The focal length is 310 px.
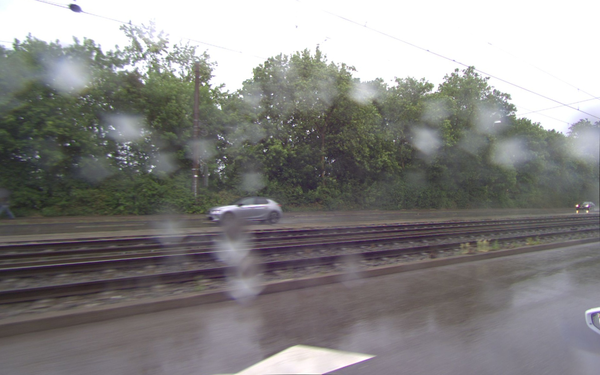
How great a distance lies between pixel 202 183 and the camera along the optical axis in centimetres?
2787

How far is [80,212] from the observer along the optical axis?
19685mm

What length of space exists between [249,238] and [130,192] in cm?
1637

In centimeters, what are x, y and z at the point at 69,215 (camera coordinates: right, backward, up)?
(-1471, -1945, -154)

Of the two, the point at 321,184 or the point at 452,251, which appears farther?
the point at 321,184

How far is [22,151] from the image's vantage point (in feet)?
58.5

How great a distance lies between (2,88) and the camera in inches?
700

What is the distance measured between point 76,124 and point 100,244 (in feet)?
65.1

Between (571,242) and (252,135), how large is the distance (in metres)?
23.0

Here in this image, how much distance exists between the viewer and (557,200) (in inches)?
2296

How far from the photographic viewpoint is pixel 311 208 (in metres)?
29.6

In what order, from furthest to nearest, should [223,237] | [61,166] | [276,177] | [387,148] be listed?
[387,148], [276,177], [61,166], [223,237]

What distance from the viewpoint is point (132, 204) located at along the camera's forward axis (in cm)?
2138

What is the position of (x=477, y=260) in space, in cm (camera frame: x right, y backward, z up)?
(407, -715, -158)

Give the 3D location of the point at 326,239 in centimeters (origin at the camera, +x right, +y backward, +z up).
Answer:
(65, -816, -127)

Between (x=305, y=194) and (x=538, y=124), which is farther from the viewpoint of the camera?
(x=538, y=124)

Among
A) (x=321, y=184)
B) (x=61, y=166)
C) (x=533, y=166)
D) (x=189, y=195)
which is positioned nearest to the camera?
(x=61, y=166)

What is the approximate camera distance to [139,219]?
1845cm

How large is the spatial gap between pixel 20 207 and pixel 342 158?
25.3 meters

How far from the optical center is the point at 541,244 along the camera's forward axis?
8.76 meters

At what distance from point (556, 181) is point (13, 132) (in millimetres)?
76728

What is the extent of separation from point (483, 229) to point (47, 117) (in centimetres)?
2394
